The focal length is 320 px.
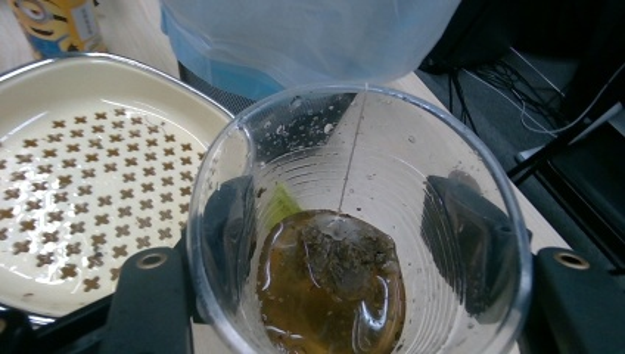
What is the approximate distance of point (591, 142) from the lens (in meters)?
1.013

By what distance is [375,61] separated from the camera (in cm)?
21.2

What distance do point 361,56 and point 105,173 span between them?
171 millimetres

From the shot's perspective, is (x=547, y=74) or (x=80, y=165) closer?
(x=80, y=165)

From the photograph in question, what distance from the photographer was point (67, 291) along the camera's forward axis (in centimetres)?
14.8

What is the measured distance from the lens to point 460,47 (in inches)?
66.20

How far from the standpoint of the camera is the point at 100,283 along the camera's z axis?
0.503 feet

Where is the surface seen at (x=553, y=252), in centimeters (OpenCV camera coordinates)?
(5.4, 1.7, 7.0)

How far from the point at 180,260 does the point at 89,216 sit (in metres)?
0.132

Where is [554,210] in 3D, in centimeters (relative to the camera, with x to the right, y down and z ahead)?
(105.2, 13.9, 136.9)

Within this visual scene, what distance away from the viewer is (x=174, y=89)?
204mm

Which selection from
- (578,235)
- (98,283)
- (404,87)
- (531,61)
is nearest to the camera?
(98,283)

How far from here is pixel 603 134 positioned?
1057 millimetres

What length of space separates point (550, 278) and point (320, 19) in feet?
0.548

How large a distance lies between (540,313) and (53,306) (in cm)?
18.2

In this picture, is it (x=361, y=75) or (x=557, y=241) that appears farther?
(x=557, y=241)

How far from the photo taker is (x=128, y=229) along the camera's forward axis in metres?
0.170
